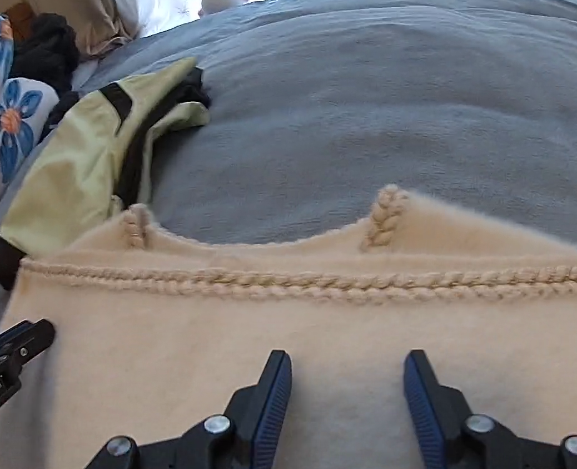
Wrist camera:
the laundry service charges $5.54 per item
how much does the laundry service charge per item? $5.54
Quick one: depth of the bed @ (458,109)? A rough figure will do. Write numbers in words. Two hundred forty-six millimetres.
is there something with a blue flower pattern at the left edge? yes, there is
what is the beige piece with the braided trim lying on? a grey sheet or cover
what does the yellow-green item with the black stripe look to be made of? fabric
